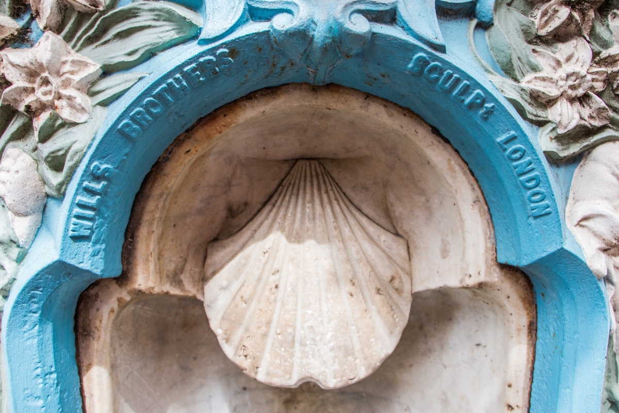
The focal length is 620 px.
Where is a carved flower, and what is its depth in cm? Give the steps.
Pixel: (570, 86)
Endpoints: (545, 50), (588, 126)
Size in the image = sqrt((588 - 545)^2 + (126 - 50)^2) = 87 px
Real size ≈ 8.1 cm
Distance from the camera = focal length * real size / size in the image = 620 * 8.1 / 87 = 57.7 cm
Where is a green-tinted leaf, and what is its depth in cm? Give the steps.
Pixel: (66, 152)
Endpoints: (44, 183), (99, 106)
Size in the image = sqrt((99 - 44)^2 + (183 - 106)^2) = 95 px
Real size ≈ 8.2 cm
Distance from the camera = focal length * real size / size in the image = 620 * 8.2 / 95 = 53.5 cm
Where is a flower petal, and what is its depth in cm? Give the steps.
Pixel: (50, 52)
Endpoints: (48, 31), (53, 77)
Size in the image = sqrt((53 - 48)^2 + (77 - 31)^2) = 46 px
Real size ≈ 3.9 cm
Distance from the camera = focal length * real size / size in the image = 620 * 3.9 / 46 = 52.6 cm
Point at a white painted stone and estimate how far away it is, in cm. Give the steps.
Pixel: (308, 287)
Endpoints: (293, 385), (323, 167)
Size in the image = sqrt((323 - 293)^2 + (385 - 167)^2) = 220 px
Real size ≈ 23.0 cm
Distance from the camera = focal length * real size / size in the image = 620 * 23.0 / 220 = 64.8 cm
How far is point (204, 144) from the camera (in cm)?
60.1
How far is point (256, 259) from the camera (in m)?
0.652
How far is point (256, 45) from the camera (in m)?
0.537
